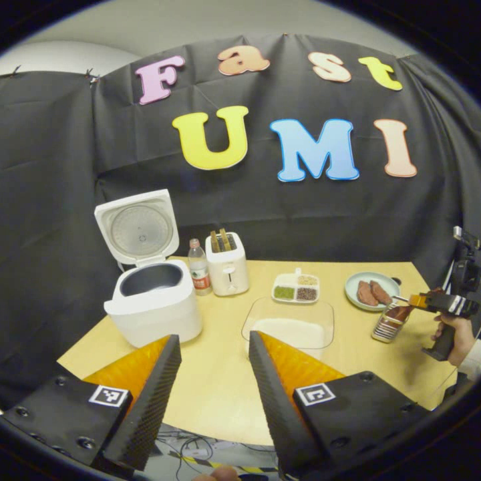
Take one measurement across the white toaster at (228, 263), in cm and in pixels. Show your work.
Real span ≈ 13.9 cm
Edge pixels: (208, 267), (246, 260)
Apparent span = √((246 - 208)² + (267 - 260)²) = 39 px
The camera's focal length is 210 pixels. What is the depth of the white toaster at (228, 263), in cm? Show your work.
Depth = focal length · real span / apparent span = 210 · 13.9 / 39 = 74.8 cm
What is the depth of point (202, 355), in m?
0.55
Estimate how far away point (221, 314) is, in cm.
71.7
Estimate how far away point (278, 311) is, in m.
0.66
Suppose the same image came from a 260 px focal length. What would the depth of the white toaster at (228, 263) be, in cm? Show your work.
Depth = focal length · real span / apparent span = 260 · 13.9 / 39 = 92.7 cm
